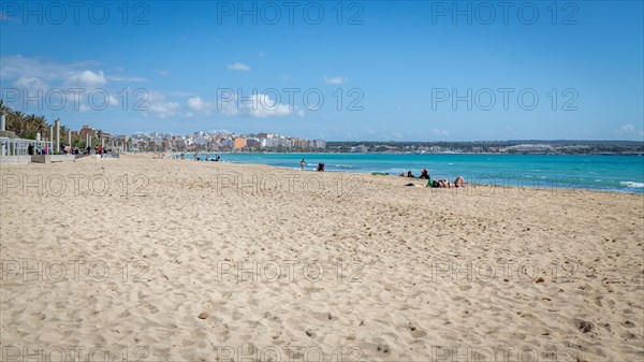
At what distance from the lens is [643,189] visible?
29.8m

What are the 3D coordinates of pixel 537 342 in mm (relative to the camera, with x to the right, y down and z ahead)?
(2320, 1736, 4355)

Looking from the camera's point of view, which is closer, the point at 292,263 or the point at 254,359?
the point at 254,359

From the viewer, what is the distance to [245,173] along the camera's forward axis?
28.8m

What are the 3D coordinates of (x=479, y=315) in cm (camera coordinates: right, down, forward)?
(194, 166, 500)

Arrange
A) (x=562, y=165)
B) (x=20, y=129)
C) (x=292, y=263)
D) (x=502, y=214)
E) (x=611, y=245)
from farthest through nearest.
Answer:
(x=562, y=165) > (x=20, y=129) > (x=502, y=214) > (x=611, y=245) > (x=292, y=263)

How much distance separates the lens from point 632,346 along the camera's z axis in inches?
172

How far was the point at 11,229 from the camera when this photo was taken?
7508 millimetres

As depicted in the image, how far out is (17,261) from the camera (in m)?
6.05

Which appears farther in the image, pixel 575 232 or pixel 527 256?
pixel 575 232

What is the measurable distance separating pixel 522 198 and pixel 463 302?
47.7ft

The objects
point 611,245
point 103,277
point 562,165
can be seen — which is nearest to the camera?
point 103,277

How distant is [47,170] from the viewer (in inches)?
808

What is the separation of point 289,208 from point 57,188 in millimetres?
7642

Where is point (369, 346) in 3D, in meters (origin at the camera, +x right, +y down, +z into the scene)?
(0.48, 1.66, 4.06)

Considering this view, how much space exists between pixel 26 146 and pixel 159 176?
26024 mm

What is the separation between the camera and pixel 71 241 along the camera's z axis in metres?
7.06

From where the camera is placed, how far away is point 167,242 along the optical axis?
24.3 ft

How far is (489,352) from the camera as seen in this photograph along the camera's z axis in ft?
13.4

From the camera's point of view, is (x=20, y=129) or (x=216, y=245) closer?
(x=216, y=245)

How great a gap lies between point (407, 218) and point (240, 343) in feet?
26.0

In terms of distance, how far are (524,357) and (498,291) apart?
1892 millimetres

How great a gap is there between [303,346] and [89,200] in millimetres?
9395
